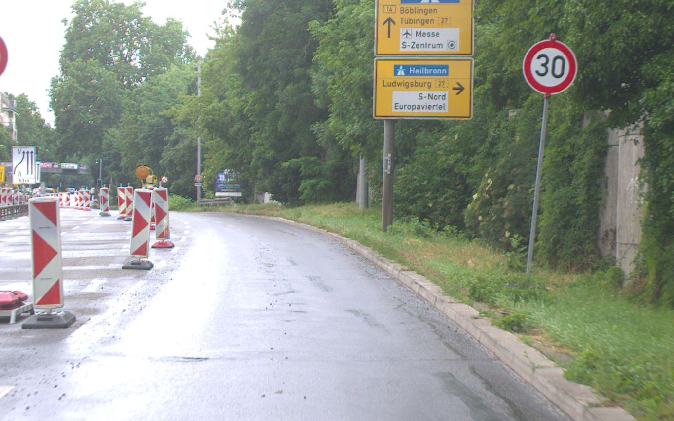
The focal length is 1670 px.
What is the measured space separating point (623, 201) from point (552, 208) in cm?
716

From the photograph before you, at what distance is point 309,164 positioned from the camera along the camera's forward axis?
243ft

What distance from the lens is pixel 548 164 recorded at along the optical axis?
3453 cm

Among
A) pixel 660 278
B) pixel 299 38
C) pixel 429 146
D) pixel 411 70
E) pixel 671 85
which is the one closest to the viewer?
pixel 671 85

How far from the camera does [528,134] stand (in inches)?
1643

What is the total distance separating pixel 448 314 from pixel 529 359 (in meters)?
5.10

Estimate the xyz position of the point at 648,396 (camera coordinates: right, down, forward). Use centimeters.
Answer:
(192, 114, 1029)

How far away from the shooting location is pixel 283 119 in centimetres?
7402

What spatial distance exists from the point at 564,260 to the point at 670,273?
7955 mm

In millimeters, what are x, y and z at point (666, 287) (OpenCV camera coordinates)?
(4036, 940, 20452)

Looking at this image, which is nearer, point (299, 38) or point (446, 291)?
point (446, 291)

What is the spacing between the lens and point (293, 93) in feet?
238

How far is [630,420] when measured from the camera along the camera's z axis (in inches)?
375

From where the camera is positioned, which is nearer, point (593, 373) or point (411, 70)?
point (593, 373)

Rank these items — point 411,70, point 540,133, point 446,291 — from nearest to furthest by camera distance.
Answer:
point 446,291, point 540,133, point 411,70

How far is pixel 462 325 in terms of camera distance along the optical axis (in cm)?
1655

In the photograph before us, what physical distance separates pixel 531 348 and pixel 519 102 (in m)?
32.1

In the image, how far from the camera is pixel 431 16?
3815 centimetres

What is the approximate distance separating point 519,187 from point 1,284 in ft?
49.4

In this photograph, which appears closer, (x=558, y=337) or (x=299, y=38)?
(x=558, y=337)

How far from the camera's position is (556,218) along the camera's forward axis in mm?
33669

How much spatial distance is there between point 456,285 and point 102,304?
166 inches

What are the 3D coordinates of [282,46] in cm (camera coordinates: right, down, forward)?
(-236, -702, 7185)
